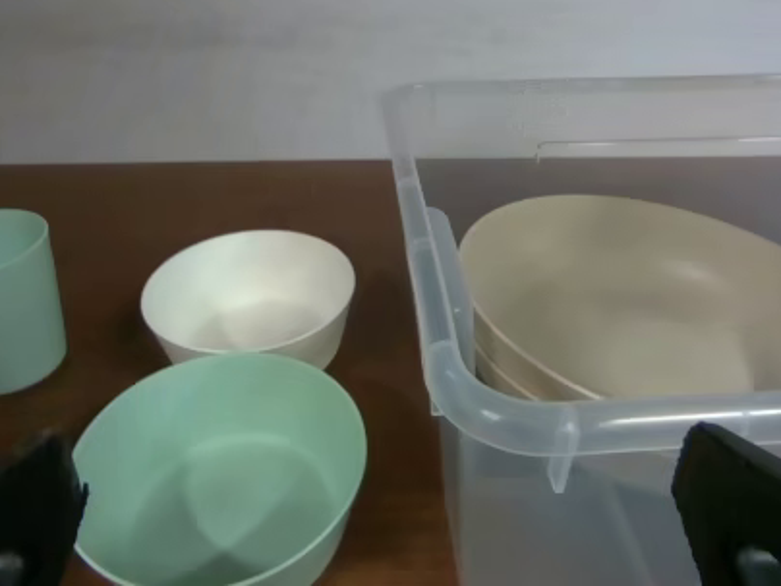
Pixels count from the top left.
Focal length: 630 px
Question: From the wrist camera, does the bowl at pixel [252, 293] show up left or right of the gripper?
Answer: left

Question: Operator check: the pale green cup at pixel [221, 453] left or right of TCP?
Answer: left

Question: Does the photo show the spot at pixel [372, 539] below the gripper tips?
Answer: yep

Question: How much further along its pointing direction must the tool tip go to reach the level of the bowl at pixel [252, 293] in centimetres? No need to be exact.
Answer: approx. 28 cm

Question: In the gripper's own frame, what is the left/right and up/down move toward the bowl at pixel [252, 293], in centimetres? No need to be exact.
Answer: 9 cm left; 14 cm down

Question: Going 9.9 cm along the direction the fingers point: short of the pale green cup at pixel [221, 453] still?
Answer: yep

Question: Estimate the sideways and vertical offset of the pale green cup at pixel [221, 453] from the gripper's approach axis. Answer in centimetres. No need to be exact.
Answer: 8 cm left; 16 cm down

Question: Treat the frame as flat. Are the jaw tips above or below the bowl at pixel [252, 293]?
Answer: below

